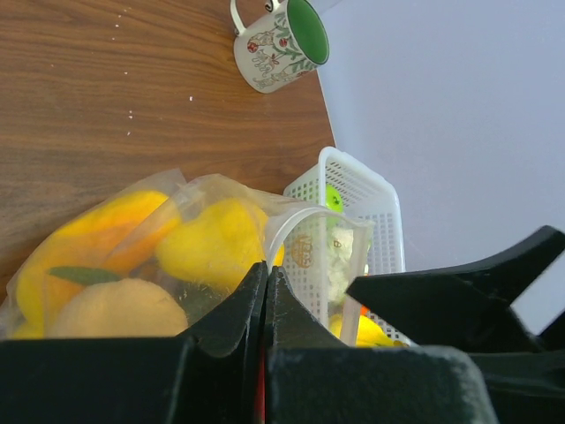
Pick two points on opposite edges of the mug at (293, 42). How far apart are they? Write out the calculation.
Actual span ≈ 14.2 cm
Edge pixels: (234, 47), (327, 40)
Apparent span = sqrt((327 - 234)^2 + (47 - 40)^2) = 93 px
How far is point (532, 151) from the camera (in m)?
0.569
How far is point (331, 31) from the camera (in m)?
0.754
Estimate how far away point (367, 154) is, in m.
0.746
